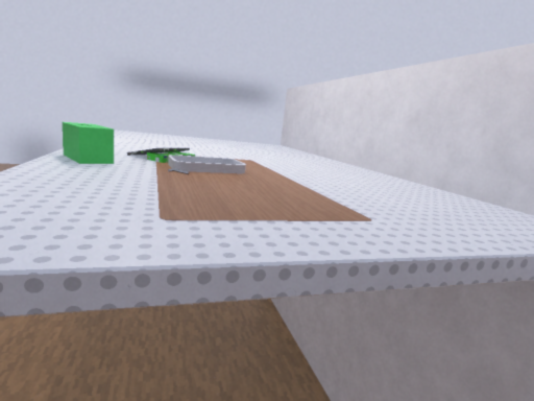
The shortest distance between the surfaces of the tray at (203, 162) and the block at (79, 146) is 9.3 cm.
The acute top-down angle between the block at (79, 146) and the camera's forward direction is 45°.
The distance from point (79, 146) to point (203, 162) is 22.2 cm.
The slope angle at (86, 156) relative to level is 90°.
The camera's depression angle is 13°.
